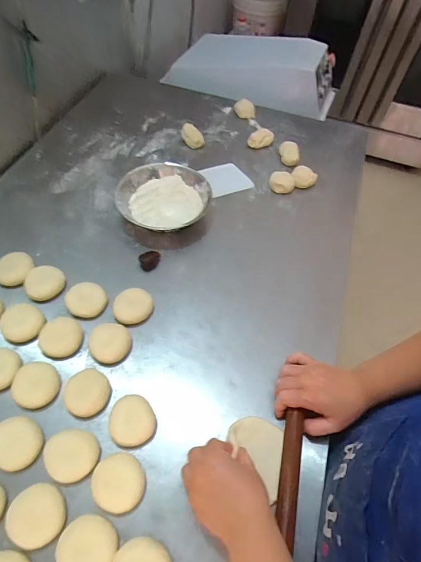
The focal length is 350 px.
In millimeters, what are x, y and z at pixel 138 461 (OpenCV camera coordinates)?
(-99, 248, 477)

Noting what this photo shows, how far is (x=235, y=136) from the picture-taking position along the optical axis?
924 mm

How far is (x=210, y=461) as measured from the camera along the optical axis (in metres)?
0.412

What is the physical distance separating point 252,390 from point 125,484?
0.222 meters

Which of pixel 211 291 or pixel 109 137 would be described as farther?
pixel 109 137

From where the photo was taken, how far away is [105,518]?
17.23 inches

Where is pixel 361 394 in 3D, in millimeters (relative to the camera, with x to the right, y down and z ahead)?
(203, 152, 465)

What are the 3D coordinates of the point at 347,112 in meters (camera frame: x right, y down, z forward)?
(0.814, -1.000, 2.053)

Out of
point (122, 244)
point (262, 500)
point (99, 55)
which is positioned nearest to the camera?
point (262, 500)

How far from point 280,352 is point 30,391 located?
40.0 cm

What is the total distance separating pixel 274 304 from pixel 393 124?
1.823 m

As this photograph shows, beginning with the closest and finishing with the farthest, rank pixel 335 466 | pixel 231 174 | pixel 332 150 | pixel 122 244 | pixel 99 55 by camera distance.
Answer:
pixel 335 466 < pixel 122 244 < pixel 231 174 < pixel 332 150 < pixel 99 55

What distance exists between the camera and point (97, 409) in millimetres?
508

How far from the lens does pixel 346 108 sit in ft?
6.618

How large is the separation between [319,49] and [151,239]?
0.920m

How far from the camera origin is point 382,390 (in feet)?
1.492

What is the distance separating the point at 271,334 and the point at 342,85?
180.5cm

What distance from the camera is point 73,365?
1.813 ft

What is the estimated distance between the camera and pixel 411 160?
2025mm

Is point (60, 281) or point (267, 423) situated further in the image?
point (60, 281)

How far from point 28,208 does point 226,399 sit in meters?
0.556

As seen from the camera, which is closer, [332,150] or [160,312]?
[160,312]

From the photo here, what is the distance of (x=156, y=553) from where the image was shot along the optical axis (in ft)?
1.354
